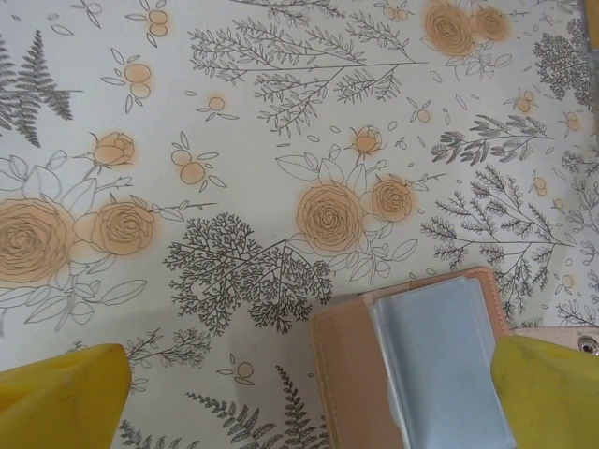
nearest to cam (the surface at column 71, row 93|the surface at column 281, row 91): the surface at column 71, row 93
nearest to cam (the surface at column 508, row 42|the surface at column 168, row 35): the surface at column 168, row 35
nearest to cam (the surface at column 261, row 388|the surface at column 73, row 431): the surface at column 73, row 431
